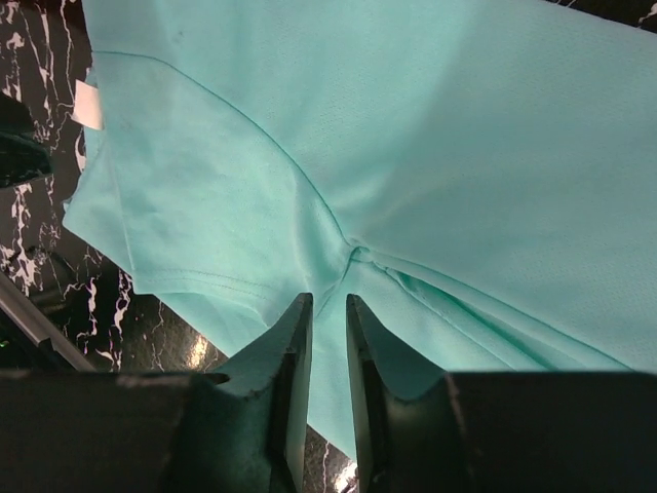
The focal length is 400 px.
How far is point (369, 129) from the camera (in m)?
0.163
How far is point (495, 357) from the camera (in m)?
0.167
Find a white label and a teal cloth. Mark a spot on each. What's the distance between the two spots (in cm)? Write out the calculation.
White label: at (87, 113), depth ~ 23.9 cm
Teal cloth: at (441, 159), depth ~ 15.2 cm
Difference in the image plane ~ 19.5 cm
Depth difference = 23.9 - 15.2 = 8.7 cm
Distance = sqrt(difference in the image plane**2 + depth difference**2) = sqrt(19.5**2 + 8.7**2) = 21.4 cm
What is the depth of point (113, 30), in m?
0.204
